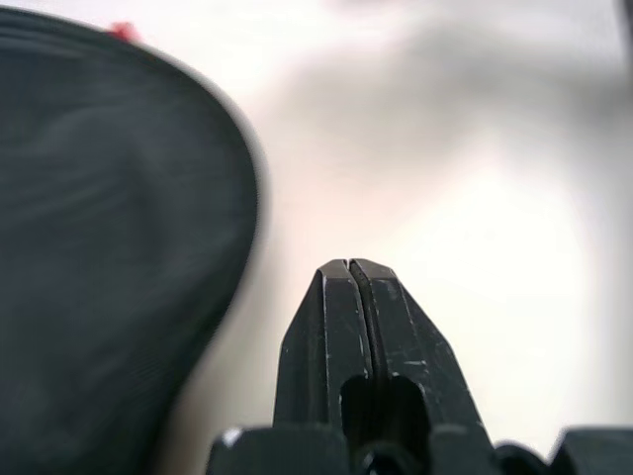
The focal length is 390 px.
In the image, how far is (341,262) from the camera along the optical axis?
0.091 metres

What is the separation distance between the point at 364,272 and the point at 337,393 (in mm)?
29

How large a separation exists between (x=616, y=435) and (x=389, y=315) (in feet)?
0.118

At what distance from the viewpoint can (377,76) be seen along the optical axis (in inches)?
9.81

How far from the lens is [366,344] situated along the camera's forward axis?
0.065m

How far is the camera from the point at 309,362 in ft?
0.207

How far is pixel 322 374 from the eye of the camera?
0.199 feet

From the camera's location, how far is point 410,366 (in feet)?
0.201

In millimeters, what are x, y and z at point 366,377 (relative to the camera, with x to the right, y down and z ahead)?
(8, 21, 60)

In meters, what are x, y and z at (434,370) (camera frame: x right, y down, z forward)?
(0.019, 0.021, 0.062)

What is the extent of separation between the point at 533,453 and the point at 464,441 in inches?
0.45

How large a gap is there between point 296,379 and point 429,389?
2.0 cm

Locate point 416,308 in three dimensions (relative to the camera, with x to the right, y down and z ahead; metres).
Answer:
(0.019, 0.013, 0.073)

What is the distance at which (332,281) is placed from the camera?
78 mm

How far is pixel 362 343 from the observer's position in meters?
0.065

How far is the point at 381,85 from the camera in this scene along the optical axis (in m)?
0.245

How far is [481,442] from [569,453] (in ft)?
0.039

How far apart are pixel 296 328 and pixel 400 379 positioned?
0.81 inches
